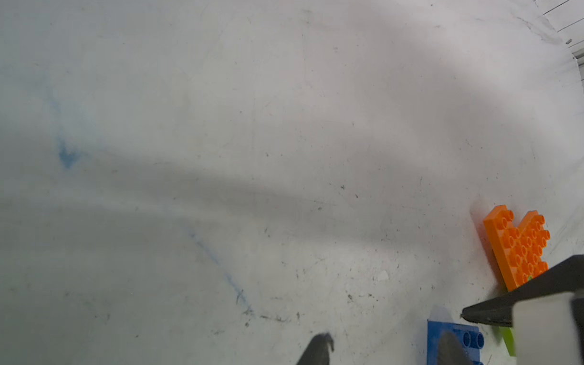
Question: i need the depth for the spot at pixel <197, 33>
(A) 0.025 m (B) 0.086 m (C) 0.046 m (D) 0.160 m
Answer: D

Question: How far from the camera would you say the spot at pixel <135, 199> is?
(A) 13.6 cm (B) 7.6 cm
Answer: A

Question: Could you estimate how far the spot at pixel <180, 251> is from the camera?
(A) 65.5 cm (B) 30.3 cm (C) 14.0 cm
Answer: C

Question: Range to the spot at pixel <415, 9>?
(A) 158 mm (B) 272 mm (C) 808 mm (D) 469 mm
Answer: B

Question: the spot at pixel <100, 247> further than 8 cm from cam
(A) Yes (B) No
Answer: A

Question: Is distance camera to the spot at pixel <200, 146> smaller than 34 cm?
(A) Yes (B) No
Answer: A

